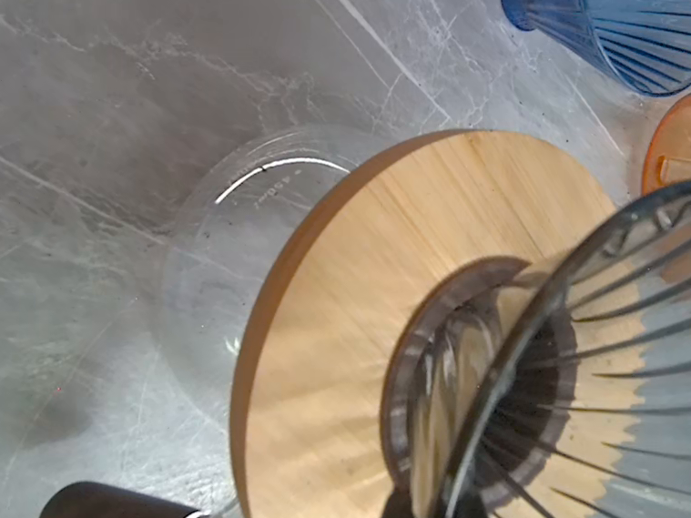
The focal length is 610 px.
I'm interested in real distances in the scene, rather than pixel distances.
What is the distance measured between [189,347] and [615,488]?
0.16m

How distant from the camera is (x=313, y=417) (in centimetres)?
14.2

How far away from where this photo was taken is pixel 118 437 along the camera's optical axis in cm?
24.4

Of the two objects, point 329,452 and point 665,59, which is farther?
point 665,59

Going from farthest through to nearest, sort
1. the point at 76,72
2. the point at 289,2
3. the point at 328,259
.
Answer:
1. the point at 289,2
2. the point at 76,72
3. the point at 328,259

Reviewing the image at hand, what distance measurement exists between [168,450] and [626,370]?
17.5 cm

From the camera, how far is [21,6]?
0.662 ft

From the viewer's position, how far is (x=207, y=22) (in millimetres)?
225

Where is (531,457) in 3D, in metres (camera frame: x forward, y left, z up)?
(0.160, -0.049, -0.047)

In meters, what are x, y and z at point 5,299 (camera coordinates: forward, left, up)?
(0.219, 0.107, -0.010)

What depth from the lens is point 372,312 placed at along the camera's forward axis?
0.467 ft

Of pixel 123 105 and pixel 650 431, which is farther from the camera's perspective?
pixel 123 105

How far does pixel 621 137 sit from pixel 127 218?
26.1cm

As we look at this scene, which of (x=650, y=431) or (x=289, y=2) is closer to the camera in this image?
(x=650, y=431)

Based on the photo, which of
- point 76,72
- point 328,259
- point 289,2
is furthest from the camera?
point 289,2

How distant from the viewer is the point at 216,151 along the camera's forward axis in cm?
23.6

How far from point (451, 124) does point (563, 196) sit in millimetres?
128

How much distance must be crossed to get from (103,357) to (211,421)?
4.8 centimetres

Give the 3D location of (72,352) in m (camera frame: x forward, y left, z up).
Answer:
(0.231, 0.090, -0.028)

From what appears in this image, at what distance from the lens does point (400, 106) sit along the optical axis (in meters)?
0.27

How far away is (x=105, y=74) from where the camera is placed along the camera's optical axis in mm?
215

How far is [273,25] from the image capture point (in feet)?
0.77

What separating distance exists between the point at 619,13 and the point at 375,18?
0.384 feet
